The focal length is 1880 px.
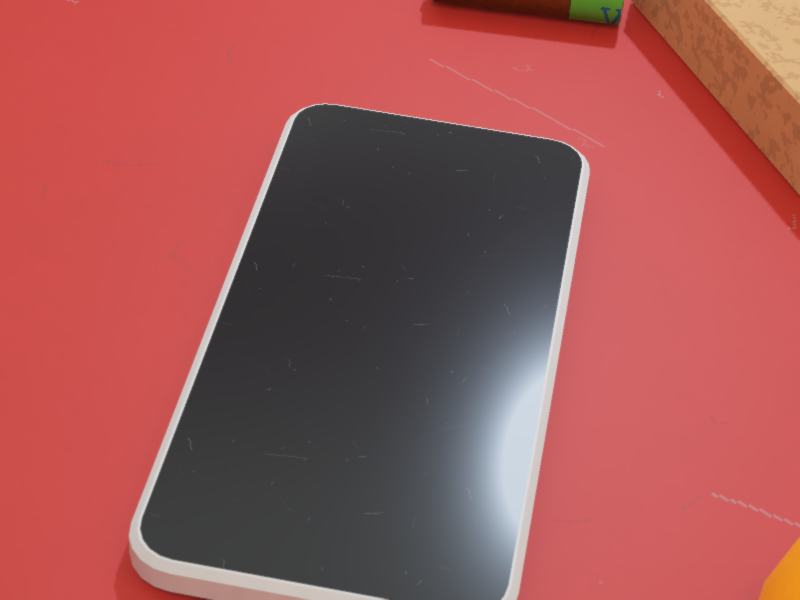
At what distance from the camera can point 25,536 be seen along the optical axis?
351mm

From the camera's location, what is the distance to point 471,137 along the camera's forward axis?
44.2cm

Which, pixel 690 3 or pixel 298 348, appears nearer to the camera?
pixel 298 348

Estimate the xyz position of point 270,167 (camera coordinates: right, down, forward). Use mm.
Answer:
(-30, -30, 430)

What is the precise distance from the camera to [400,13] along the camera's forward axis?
19.49 inches

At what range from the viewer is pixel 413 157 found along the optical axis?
0.43 meters

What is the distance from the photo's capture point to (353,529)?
347mm

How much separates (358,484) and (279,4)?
18.0cm

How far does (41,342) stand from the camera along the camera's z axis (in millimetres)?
391

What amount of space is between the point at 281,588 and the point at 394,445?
4.1 centimetres

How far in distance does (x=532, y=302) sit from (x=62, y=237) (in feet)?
0.35

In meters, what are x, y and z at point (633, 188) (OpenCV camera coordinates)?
(0.055, -0.026, 0.445)

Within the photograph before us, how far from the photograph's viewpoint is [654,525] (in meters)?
0.36

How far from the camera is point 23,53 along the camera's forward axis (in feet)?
1.54

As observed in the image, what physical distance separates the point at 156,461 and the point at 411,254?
0.265ft

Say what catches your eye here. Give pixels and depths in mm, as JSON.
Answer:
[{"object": "phone", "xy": [373, 370], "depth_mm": 380}]

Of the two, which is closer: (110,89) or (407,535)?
(407,535)

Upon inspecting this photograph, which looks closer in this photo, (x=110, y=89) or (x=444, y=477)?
(x=444, y=477)
